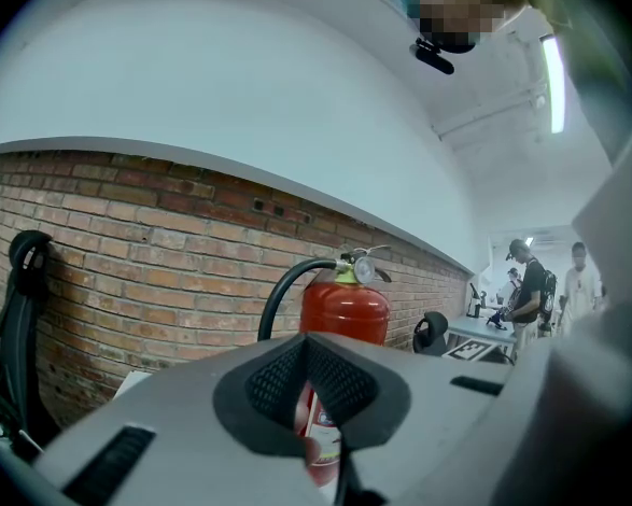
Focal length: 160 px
Q1. Point column 291, row 262: how much farther than point column 279, row 166?
A1. Looks like 6.7 inches.

Q2. I need to know if point column 325, row 252 is closer than 40 inches to the camera.
A2. yes

Q3. camera distance: point column 281, row 226 less than point column 307, row 345?
A3. no

Q4. Point column 353, row 177 is how far from the camera?
A4. Its depth is about 22.6 inches.

Q5. Point column 380, row 213 — depth?
A5. Its depth is about 25.5 inches.

Q6. What's the length of the vector from point column 281, row 226 to point column 353, row 177?
A6. Straight line: 12.9 inches.

